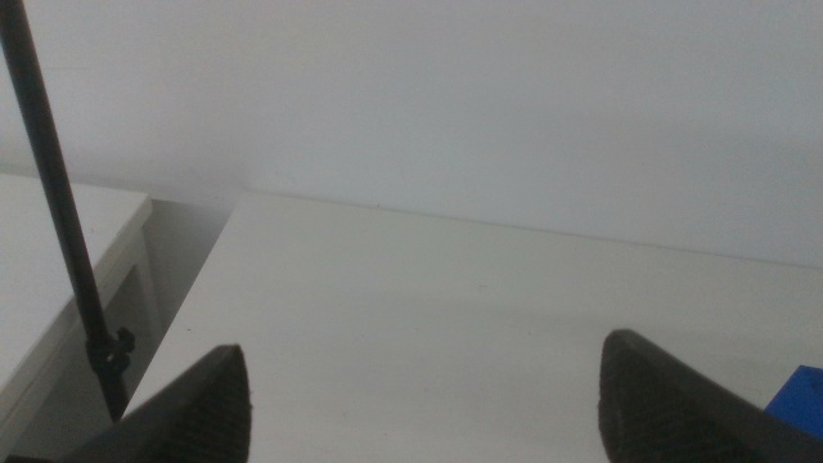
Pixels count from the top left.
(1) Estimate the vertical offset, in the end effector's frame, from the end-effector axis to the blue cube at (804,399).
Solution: 16.5 centimetres down
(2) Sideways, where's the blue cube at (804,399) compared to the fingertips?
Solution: 25.2 centimetres right
